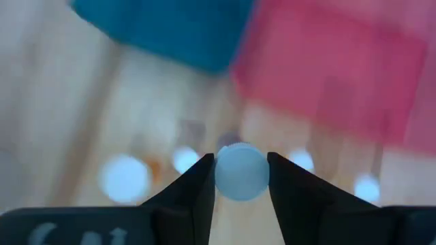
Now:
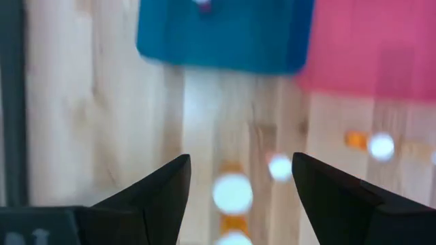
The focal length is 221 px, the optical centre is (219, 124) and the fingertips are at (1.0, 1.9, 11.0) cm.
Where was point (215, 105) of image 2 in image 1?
[149, 93]
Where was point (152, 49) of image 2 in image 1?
[95, 15]
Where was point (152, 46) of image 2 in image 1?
[96, 12]
